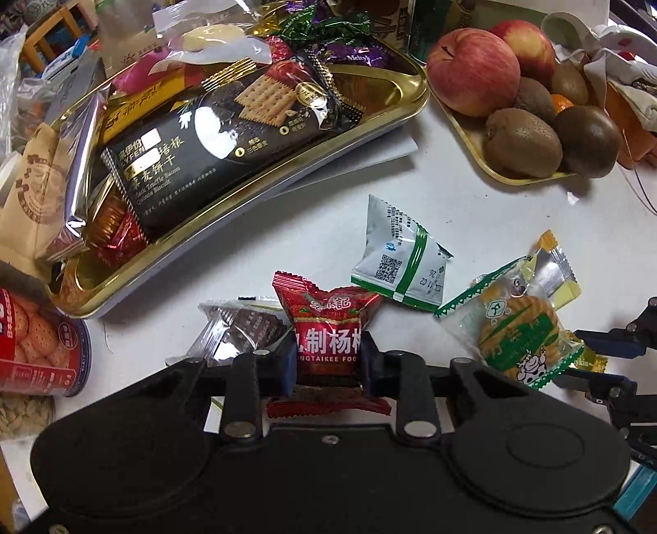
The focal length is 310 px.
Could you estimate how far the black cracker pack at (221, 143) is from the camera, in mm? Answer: 139mm
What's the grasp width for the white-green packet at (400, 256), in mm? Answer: 47mm
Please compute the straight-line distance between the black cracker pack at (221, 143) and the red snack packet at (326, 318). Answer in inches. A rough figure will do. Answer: 4in
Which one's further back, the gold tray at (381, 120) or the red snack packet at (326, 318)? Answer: The gold tray
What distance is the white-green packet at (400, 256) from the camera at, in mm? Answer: 156mm
